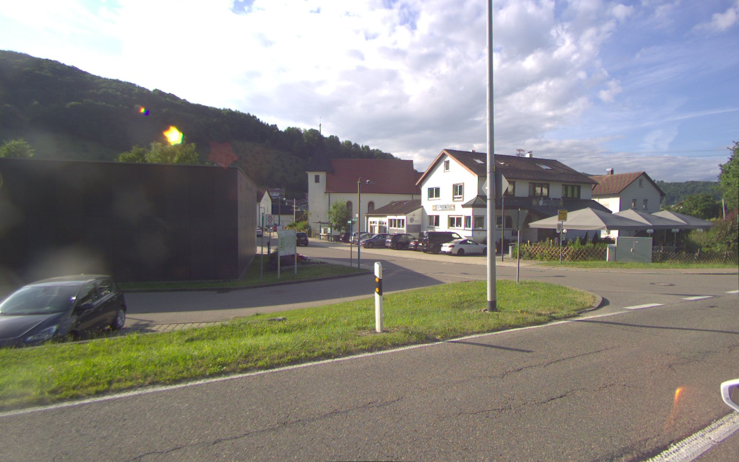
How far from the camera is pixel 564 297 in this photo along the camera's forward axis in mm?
9193

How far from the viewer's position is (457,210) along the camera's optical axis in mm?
38568

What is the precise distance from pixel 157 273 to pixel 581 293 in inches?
731

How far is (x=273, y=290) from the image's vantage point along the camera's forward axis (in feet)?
51.3

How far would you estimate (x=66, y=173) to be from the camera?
17.8 metres

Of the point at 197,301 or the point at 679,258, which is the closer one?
the point at 197,301

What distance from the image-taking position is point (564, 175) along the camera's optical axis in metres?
40.9

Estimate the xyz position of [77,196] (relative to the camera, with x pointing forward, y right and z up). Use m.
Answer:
(17.93, -13.94, 1.70)

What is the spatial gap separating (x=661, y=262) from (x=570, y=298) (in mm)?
15853

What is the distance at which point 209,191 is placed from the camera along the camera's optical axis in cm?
1930

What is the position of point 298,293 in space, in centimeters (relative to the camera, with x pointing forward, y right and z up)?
(1457, -283, -219)

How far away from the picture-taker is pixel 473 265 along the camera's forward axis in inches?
840

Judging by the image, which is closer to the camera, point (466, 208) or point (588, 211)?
point (588, 211)

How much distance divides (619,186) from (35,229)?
185ft

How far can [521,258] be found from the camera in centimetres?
2607

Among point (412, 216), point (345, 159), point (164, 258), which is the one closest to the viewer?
point (164, 258)

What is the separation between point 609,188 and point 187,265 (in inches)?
1967

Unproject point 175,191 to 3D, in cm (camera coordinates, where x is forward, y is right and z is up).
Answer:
(1896, -986, 203)

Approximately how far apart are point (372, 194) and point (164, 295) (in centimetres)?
5484

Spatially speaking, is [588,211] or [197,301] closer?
[197,301]

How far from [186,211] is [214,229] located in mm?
1586

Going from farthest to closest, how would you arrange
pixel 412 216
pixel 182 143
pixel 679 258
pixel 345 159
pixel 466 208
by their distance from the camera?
pixel 345 159
pixel 182 143
pixel 412 216
pixel 466 208
pixel 679 258

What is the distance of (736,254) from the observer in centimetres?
2399
